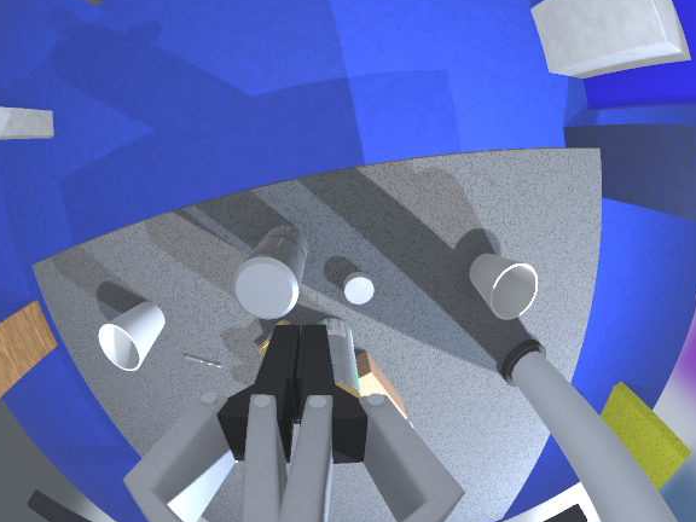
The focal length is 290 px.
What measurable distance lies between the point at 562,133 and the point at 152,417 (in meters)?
1.859

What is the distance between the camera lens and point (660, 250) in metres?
1.375

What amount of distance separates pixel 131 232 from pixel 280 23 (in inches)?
42.42

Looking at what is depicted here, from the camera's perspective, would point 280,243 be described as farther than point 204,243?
No

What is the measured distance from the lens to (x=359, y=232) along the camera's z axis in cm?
34.3

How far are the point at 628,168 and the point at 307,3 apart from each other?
57.89 inches

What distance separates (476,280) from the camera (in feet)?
1.126

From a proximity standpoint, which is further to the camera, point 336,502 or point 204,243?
point 336,502

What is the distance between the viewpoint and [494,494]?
0.620 metres

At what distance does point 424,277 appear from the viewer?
14.46 inches

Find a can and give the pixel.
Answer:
(272, 274)

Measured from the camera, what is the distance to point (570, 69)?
34.72 inches

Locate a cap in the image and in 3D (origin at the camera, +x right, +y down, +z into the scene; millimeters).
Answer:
(358,288), at (12, 32, 344)

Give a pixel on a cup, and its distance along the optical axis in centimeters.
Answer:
(508, 288), 34.7 centimeters

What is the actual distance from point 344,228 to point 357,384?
0.175 metres

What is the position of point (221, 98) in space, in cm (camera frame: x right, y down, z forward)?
(-49.6, -64.9, 95.8)

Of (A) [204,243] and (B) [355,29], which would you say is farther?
(B) [355,29]

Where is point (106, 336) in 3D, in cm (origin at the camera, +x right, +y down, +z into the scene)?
(-31.4, 9.9, 27.9)

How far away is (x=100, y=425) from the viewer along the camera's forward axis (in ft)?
4.836

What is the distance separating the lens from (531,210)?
1.151 feet
